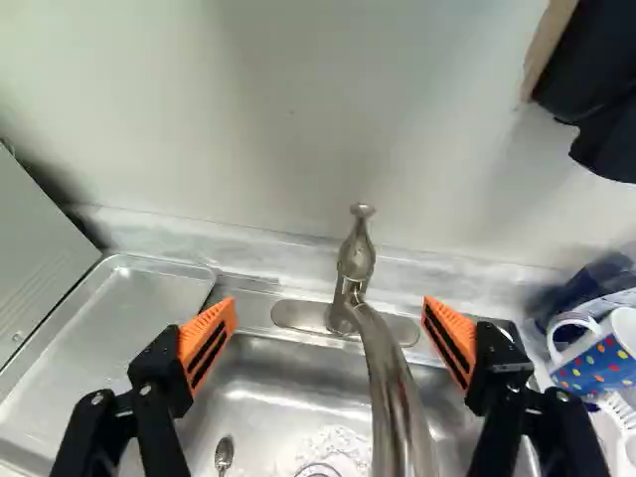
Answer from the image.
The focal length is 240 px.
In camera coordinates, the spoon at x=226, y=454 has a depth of 45 cm.
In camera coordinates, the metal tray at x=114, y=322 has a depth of 41 cm.
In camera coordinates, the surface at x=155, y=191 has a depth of 40 cm.
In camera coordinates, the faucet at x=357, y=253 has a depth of 28 cm.
